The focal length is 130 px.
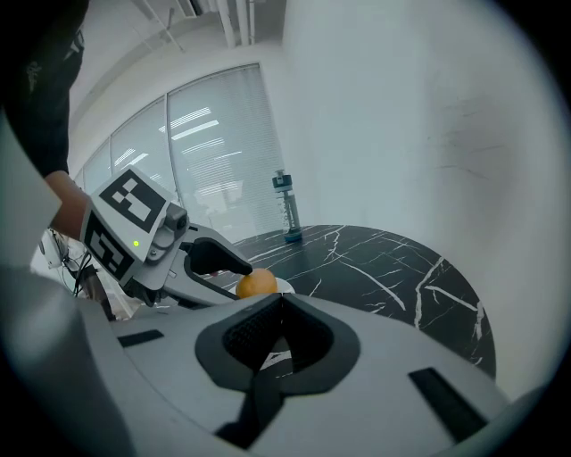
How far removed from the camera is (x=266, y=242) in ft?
1.818

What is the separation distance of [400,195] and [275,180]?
0.440 metres

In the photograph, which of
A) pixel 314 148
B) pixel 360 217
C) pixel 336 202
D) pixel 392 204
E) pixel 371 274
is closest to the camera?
pixel 371 274

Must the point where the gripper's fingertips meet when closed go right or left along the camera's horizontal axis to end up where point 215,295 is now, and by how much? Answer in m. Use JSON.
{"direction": "left", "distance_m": 0.067}

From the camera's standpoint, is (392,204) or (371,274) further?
(392,204)

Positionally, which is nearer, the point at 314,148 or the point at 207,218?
the point at 314,148

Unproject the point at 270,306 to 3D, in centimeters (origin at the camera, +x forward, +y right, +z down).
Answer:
(8.8, -1.0, 5.7)

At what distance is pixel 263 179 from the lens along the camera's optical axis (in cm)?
121.4

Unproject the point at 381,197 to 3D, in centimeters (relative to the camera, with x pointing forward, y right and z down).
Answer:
(47.5, 39.1, -12.0)

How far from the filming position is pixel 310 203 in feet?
4.132

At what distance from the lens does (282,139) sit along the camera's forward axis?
110.7 cm

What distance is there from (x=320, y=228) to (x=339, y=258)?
0.254 metres

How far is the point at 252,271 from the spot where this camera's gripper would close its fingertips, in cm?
10.8

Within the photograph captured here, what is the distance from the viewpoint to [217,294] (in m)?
0.129

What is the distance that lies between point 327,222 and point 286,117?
1.043 metres

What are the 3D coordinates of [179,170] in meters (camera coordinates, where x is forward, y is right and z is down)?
(1.100, -1.056, -0.566)

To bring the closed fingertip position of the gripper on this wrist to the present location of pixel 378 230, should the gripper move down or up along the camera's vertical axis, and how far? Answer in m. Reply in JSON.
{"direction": "up", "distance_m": 0.041}

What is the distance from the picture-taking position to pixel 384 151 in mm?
388

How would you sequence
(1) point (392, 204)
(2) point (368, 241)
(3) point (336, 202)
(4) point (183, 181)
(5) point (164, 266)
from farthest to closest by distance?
(4) point (183, 181) → (3) point (336, 202) → (1) point (392, 204) → (2) point (368, 241) → (5) point (164, 266)

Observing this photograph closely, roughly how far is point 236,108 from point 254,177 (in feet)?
2.380

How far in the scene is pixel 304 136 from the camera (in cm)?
110.6

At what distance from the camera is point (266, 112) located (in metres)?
1.052

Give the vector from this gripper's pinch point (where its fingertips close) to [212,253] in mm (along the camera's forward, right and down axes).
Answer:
(74, -97, -16)

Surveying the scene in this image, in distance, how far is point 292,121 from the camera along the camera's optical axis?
106.8 centimetres

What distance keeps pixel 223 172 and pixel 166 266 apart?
50.25 inches

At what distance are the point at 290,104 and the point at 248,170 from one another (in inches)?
29.64

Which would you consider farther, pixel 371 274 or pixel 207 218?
pixel 207 218
